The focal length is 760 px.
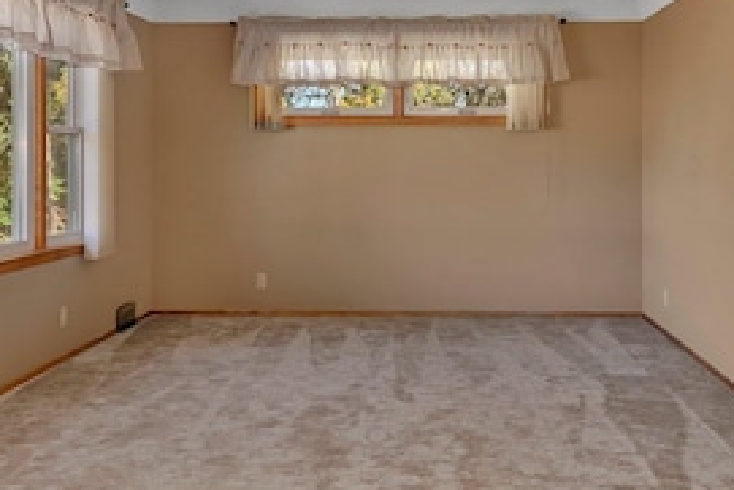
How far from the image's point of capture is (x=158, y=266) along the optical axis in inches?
233

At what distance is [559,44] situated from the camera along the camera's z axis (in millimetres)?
5292

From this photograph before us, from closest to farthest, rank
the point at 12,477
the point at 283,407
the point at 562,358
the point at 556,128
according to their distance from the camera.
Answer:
the point at 12,477 → the point at 283,407 → the point at 562,358 → the point at 556,128

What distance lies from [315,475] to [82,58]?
8.78 ft

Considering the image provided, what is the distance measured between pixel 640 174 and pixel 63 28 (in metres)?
3.96

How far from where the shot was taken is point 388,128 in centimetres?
568

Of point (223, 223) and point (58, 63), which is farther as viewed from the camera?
point (223, 223)

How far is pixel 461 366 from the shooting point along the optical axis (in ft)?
14.5

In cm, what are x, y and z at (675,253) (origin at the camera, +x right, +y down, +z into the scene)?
(201, 4, 485)

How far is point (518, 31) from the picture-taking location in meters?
5.32

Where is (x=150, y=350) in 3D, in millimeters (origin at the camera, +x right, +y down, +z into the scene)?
(-1302, 612, 4913)

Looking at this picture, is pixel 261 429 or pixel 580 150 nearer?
pixel 261 429

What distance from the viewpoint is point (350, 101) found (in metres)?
5.73

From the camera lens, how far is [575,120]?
18.0ft

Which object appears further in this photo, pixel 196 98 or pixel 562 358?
pixel 196 98

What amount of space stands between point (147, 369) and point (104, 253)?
0.87m

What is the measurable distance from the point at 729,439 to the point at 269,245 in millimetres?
3510

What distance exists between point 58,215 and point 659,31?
4.04 metres

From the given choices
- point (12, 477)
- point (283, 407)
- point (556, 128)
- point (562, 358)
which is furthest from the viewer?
point (556, 128)

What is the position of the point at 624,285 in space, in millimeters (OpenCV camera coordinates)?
(1921, 281, 5604)

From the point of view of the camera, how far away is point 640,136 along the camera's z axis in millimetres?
5476

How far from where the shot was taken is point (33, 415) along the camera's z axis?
3783mm

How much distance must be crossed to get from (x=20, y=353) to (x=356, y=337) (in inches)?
77.1
